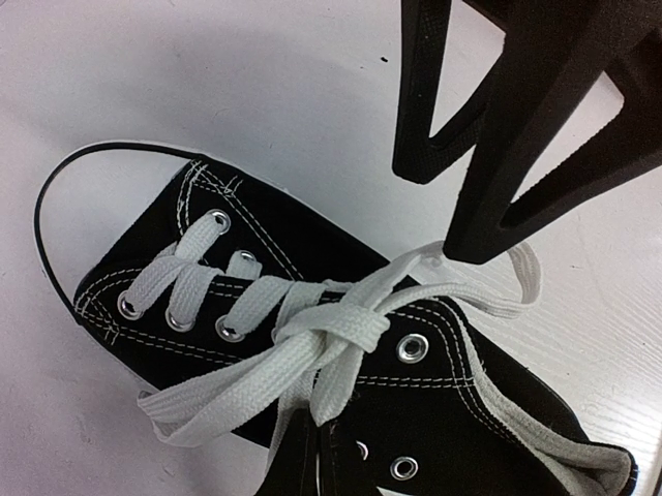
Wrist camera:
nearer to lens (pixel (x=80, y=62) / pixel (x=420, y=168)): pixel (x=420, y=168)
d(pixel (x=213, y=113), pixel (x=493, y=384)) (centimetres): 17.6
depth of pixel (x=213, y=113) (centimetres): 17.1
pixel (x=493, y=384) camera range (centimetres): 9.8
